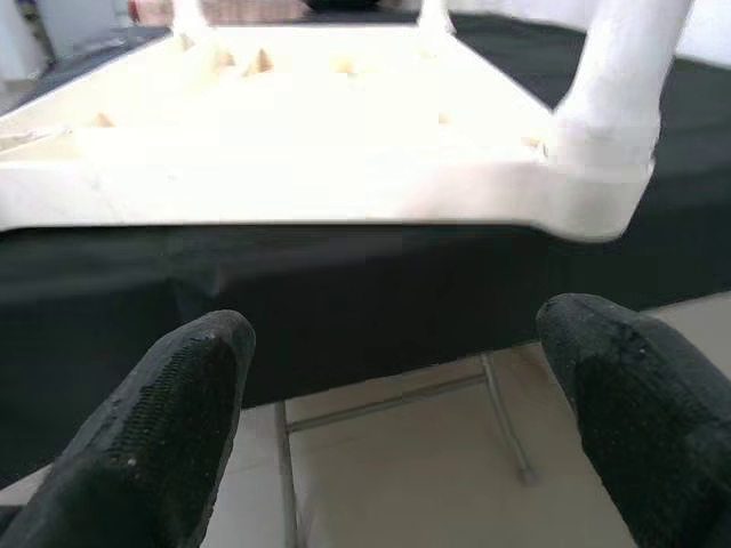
Estimate the camera's range to the surface at (x=676, y=341). Answer in a sentence. The surface at (x=676, y=341) is at a depth of 0.071 meters.
Is the gap between the camera and the surface at (x=623, y=123) smaller than 0.39 meters? Yes.
Guess how far the surface at (x=475, y=289) is from the lens. Answer in a sentence. The estimated depth of the surface at (x=475, y=289) from the camera is 0.277 meters.
Find the distance between the surface at (x=273, y=297) and the camera. Answer in a sentence. The surface at (x=273, y=297) lies at roughly 0.244 meters from the camera.
How far would I have to move to get from the surface at (x=166, y=304) to the surface at (x=623, y=123) in a straight line? Answer in a sentence. Between the surface at (x=166, y=304) and the surface at (x=623, y=123), the distance is 0.257 meters.
Of the surface at (x=166, y=304) and the surface at (x=547, y=355), which one is farther from the camera? Answer in a sentence. As for the surface at (x=547, y=355) and the surface at (x=166, y=304), the farther away is the surface at (x=166, y=304).
Tell me how far into the scene the surface at (x=32, y=324) sits, measured from the camera. Answer in a sentence. Measured from the camera, the surface at (x=32, y=324) is 0.217 meters away.
From the surface at (x=273, y=297), how far is the surface at (x=475, y=289)? Answer in a sentence. The surface at (x=475, y=289) lies at a distance from the surface at (x=273, y=297) of about 0.118 meters.
